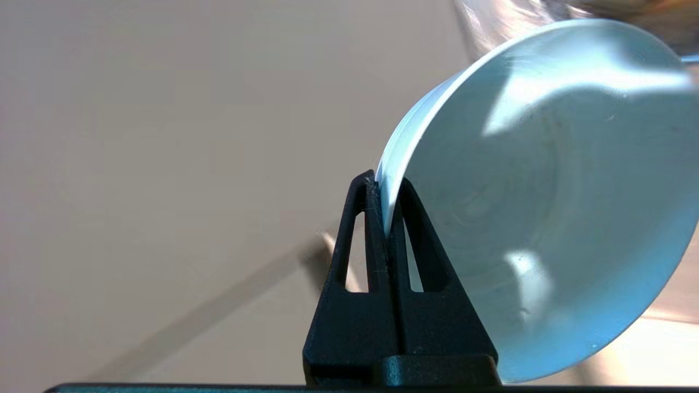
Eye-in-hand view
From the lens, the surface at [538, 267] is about 18 centimeters away.
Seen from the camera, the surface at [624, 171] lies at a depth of 16 centimeters.
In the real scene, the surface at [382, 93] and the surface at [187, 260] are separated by 25 centimeters, point to point.
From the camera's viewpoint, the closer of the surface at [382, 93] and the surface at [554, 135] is the surface at [554, 135].
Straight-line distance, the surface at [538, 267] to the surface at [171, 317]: 21 centimeters.
